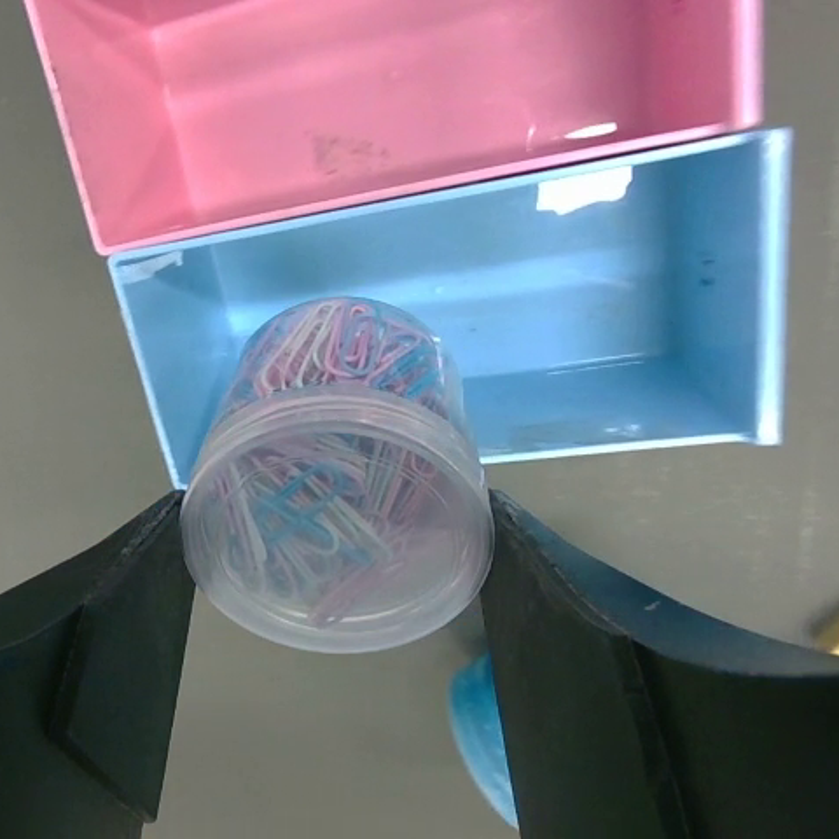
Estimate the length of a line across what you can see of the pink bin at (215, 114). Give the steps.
Real size: about 16.7 cm
Edges: (62, 126), (747, 126)
Size in pixels = 747 - 62 = 685 px
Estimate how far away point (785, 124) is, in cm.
20.9
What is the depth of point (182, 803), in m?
0.36
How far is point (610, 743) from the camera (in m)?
0.07
